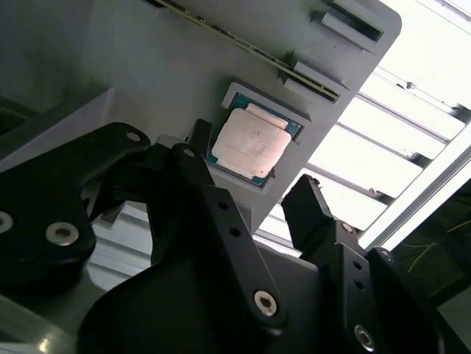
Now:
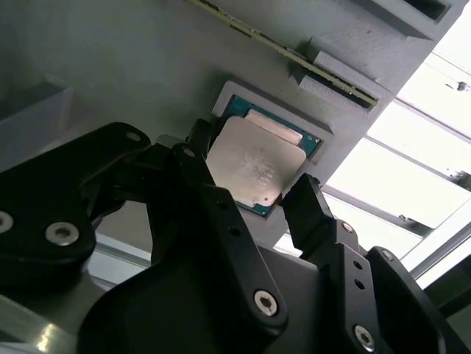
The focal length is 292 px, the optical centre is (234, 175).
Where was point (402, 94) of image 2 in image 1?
[363, 91]
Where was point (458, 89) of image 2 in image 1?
[407, 87]
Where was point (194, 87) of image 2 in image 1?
[207, 87]
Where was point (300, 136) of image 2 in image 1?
[286, 122]
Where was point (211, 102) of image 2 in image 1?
[220, 98]
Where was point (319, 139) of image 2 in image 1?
[301, 125]
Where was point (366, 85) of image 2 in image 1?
[333, 85]
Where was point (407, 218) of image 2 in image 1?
[375, 191]
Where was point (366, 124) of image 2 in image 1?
[336, 114]
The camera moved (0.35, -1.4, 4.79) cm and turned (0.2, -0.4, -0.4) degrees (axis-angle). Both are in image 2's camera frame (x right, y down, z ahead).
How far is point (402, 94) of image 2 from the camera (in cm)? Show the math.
Match in image 1: (363, 91)
Lens distortion: small
Without the rotation = (363, 91) rotated by (-0.2, 0.4, 0.4) degrees = (366, 93)
Parallax in x = 366 - 402 = -36 px
Pixels from centre = 366 - 234 = 132 px
Depth = (focal length * move right - pixels from centre * move ahead) / parallax = (292 * 0.35 - 132 * 4.79) / (-36) = (102.2 - 632.28) / (-36) = -530.08 / (-36) = 14.7 cm
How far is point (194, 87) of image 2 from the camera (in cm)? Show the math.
Match in image 1: (207, 87)
Lens distortion: small
Without the rotation = (207, 87) rotated by (-0.2, 0.4, 0.4) degrees = (210, 88)
Parallax in x = 210 - 194 = 16 px
Pixels from centre = 210 - 234 = -24 px
Depth = (focal length * move right - pixels from centre * move ahead) / parallax = (292 * 0.35 - (-24) * 4.79) / 16 = (102.2 - (-114.96)) / 16 = 217.16 / 16 = 13.6 cm
